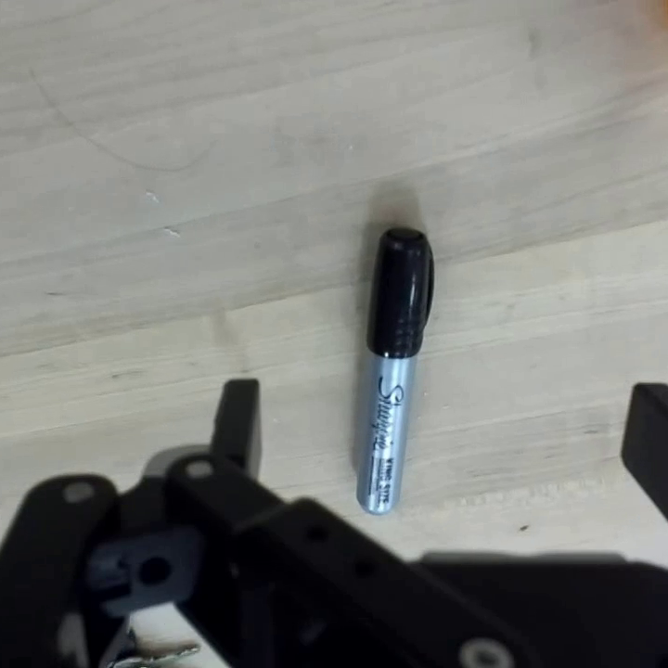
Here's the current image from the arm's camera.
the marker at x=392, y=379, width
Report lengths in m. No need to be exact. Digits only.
0.02

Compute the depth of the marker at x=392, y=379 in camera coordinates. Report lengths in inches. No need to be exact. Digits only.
11

